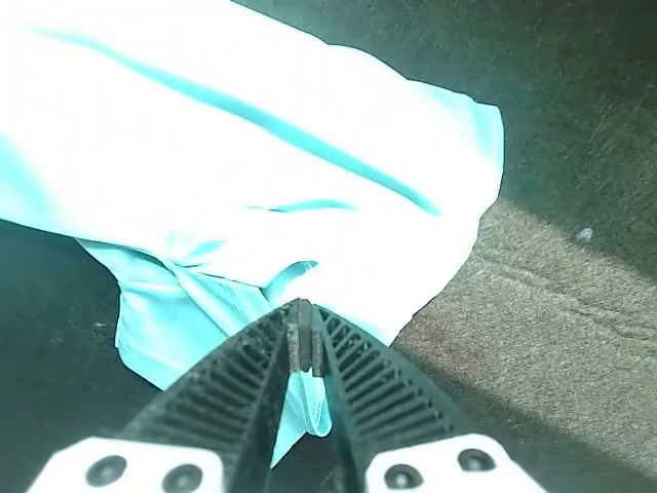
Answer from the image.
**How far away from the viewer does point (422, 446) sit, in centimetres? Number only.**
7.8

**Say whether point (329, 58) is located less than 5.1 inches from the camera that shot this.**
No.

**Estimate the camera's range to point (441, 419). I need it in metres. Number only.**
0.087

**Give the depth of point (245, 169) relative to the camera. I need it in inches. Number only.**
8.6

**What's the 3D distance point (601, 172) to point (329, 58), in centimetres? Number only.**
15.9

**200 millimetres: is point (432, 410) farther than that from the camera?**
No.

